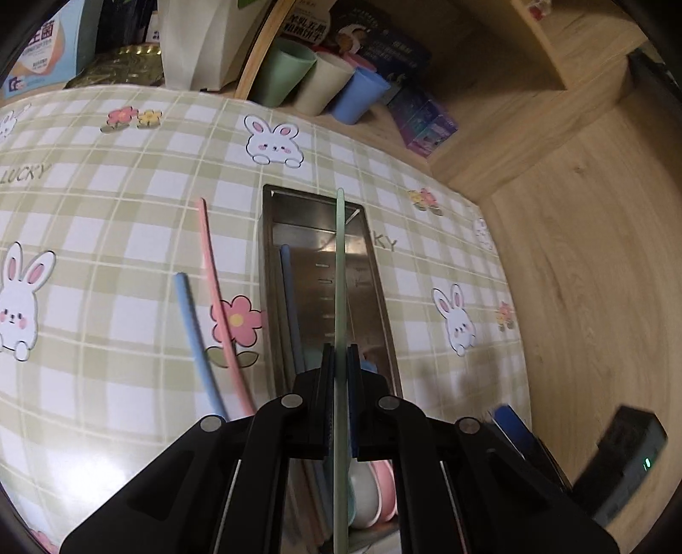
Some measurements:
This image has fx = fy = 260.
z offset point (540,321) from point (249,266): 7.6 in
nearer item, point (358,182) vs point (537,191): point (358,182)
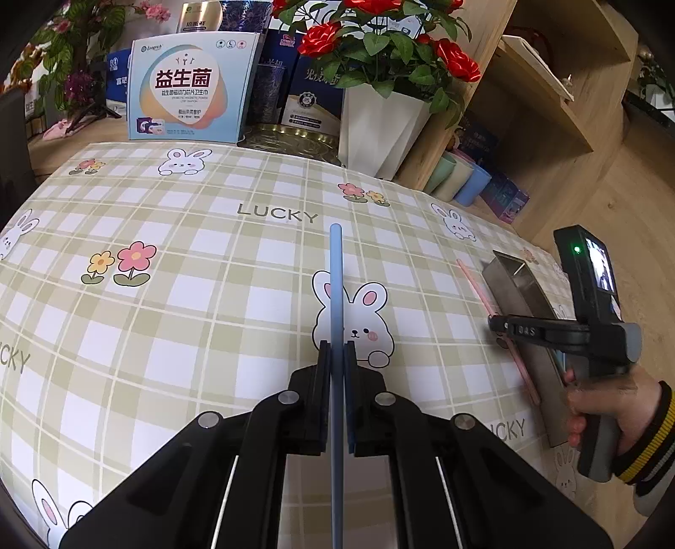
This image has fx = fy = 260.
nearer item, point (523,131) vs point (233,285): point (233,285)
